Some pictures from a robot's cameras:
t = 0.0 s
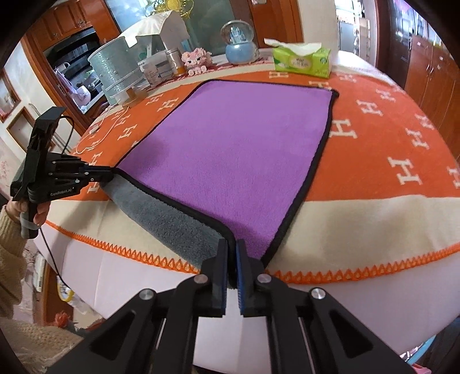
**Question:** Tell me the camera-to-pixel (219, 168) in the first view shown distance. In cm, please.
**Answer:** 20.5

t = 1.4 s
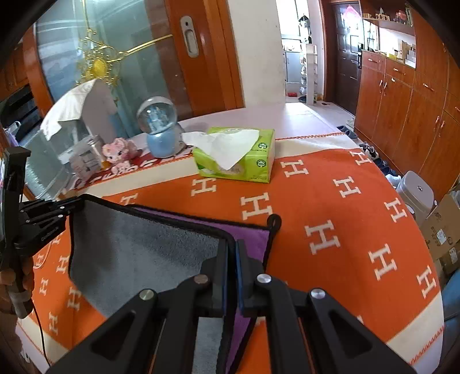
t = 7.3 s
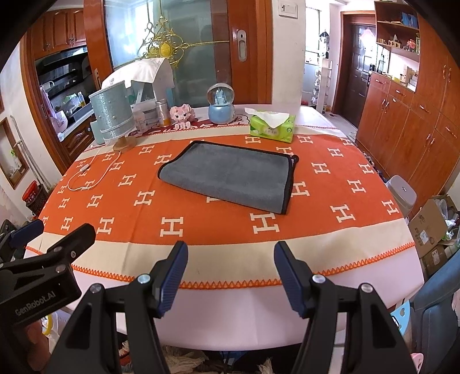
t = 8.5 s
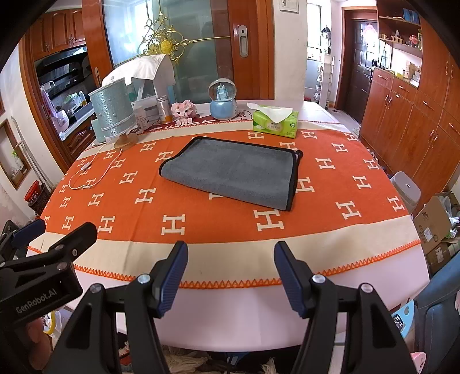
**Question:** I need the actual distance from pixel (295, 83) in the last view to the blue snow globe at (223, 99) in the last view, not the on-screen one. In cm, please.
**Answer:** 41.6

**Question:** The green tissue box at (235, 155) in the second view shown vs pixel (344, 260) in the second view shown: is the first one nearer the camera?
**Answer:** No.

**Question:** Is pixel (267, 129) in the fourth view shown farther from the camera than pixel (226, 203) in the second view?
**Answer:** Yes.

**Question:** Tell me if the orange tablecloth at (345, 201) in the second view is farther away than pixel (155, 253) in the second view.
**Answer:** Yes.

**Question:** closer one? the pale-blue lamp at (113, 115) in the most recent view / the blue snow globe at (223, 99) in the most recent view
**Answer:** pale-blue lamp

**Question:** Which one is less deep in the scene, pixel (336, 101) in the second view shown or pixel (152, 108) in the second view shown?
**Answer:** pixel (152, 108) in the second view shown

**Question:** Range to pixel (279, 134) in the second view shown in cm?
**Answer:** 40.4

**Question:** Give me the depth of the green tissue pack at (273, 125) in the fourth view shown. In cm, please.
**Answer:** 46.7

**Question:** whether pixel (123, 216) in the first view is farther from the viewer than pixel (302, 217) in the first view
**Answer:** Yes.

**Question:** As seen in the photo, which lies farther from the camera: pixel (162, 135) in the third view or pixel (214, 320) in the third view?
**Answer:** pixel (162, 135) in the third view

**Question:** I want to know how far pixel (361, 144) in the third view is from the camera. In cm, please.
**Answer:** 171.0

